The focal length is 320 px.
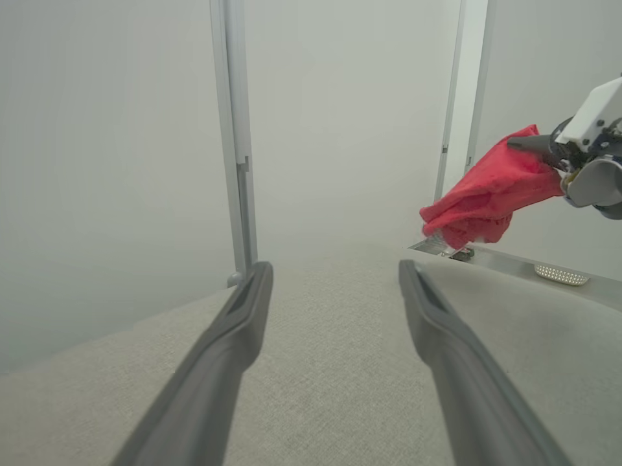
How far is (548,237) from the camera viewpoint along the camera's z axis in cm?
109.9

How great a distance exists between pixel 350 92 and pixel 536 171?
0.64 m

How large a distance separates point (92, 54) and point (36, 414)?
1.591 feet

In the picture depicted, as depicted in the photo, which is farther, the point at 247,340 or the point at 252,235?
the point at 252,235

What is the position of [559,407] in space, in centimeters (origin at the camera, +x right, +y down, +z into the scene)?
(19.3, 13.7, 22.1)

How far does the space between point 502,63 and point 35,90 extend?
1.28 m

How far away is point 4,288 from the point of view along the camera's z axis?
18.67 inches

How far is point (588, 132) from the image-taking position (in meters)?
0.26

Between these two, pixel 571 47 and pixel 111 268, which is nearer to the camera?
pixel 111 268

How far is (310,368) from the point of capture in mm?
261

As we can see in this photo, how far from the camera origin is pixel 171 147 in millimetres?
597

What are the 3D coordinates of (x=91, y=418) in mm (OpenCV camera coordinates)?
(-153, 130, 224)

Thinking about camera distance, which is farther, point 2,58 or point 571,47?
point 571,47

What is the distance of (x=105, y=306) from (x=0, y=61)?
0.38m

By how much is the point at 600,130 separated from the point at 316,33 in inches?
26.28

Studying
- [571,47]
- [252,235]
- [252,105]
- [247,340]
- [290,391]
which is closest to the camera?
[247,340]

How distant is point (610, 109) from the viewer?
0.26 meters

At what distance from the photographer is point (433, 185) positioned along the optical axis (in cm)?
137.1

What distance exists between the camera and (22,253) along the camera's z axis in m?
0.48

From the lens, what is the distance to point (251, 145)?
713mm

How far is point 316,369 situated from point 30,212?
0.48 metres

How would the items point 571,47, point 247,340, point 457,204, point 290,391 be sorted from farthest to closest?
point 571,47 → point 457,204 → point 290,391 → point 247,340

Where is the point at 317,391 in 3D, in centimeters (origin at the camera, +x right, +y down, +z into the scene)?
(0.4, 12.1, 23.7)
